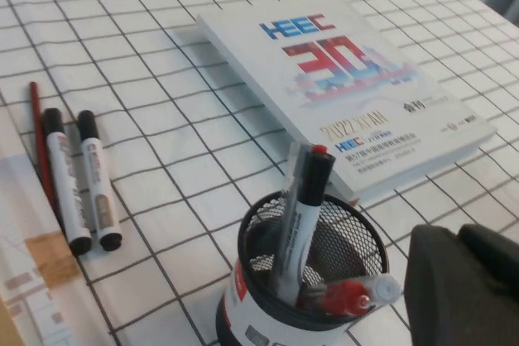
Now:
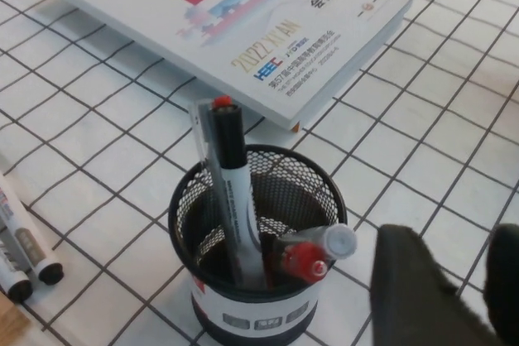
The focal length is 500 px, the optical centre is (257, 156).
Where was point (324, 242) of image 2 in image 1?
[373, 284]
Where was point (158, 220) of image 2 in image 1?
[211, 233]
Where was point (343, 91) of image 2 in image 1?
[404, 187]
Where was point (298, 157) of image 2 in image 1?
[361, 219]
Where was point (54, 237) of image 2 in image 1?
[123, 213]
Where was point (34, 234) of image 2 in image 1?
[110, 204]
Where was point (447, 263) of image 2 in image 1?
out of view
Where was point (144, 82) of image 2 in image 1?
[240, 118]
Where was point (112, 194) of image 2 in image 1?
[182, 198]
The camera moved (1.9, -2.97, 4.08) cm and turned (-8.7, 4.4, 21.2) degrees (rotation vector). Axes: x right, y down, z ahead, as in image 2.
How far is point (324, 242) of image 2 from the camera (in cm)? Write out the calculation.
Match in image 1: (373, 284)
Lens distortion: small
With the camera's turn undone = (373, 284) rotated by (8.7, -4.4, -21.2) degrees = (355, 164)
Shift in y = 164 − 242 = -78 px
Pixels from centre = 164 − 156 = 8 px
Depth = (focal length × move down − pixels from centre × move ahead) / shift = (500 × (-2.97) − 8 × 4.08) / (-78) = (-1485 − 32.64) / (-78) = -1517.64 / (-78) = 19.5 cm
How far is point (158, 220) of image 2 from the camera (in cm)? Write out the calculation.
Match in image 1: (211, 233)
Lens distortion: small
With the camera's turn undone = (211, 233) rotated by (8.7, -4.4, -21.2) degrees = (191, 177)
Shift in y = 177 − 220 = -43 px
Pixels from centre = 177 − 156 = 21 px
Depth = (focal length × move down − pixels from centre × move ahead) / shift = (500 × (-2.97) − 21 × 4.08) / (-43) = (-1485 − 85.68) / (-43) = -1570.68 / (-43) = 36.5 cm
